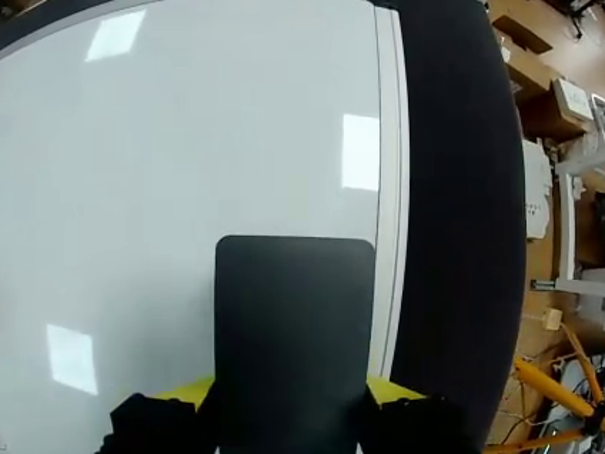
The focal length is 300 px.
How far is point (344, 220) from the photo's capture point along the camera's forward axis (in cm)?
16.1

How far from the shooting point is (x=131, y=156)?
0.157 m

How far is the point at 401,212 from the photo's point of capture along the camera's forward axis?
163mm

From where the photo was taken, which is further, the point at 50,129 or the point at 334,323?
the point at 50,129

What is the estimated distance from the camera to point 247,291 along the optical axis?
0.289 ft

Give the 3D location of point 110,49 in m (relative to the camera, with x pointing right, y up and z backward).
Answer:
(-0.138, 0.141, -0.163)

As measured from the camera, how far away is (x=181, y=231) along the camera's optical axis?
0.155 metres

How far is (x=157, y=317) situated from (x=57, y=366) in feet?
0.329

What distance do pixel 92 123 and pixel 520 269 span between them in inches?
12.27

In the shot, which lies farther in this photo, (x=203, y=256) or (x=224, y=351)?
(x=203, y=256)

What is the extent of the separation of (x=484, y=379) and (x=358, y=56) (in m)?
0.234

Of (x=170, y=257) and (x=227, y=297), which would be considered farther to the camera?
(x=170, y=257)

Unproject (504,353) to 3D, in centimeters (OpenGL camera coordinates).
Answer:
(15.0, -8.5, -16.8)

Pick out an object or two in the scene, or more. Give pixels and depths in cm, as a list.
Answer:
- black eraser (293, 351): 8.6 cm

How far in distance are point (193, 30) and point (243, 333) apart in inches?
7.78

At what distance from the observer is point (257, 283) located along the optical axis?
0.089 meters

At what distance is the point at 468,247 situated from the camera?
16.8 centimetres

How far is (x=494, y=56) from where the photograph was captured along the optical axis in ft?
0.612
